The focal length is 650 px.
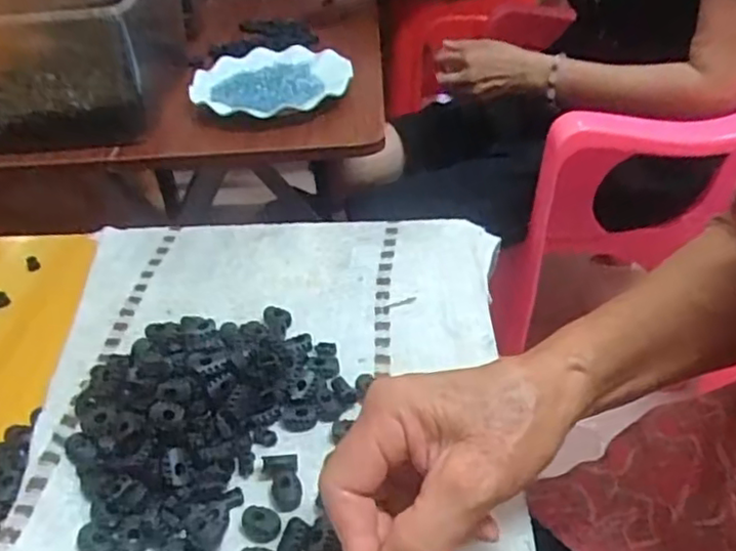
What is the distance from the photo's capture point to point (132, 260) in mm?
570

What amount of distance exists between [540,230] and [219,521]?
1.983 feet

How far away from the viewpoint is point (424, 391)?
274 mm

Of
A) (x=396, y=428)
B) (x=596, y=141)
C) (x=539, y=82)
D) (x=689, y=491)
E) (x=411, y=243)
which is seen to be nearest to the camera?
(x=396, y=428)

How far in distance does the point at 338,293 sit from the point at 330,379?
0.325 feet

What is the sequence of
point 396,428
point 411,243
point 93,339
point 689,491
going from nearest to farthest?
point 396,428 → point 689,491 → point 93,339 → point 411,243

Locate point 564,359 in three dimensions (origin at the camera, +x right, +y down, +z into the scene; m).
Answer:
(0.088, 0.038, 0.294)

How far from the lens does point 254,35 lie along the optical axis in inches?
36.08

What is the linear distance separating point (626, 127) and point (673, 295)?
0.449 meters

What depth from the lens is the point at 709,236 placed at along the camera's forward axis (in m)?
0.380

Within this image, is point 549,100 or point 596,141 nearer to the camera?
point 596,141

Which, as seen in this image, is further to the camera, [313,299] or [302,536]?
[313,299]

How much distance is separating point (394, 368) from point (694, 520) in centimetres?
20.3

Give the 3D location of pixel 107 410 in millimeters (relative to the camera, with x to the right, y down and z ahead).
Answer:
(-161, 83, 402)

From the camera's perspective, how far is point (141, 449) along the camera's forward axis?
15.01 inches

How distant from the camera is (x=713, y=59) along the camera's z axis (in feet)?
2.481

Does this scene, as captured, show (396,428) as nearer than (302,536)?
Yes

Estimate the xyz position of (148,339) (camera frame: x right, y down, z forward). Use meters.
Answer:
(-0.156, 0.045, 0.464)

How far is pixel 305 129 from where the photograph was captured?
2.214 ft

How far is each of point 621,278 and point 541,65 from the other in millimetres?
588

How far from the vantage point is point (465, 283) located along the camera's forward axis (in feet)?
1.734

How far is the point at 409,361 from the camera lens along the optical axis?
0.466 meters

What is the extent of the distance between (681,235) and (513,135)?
0.273 m
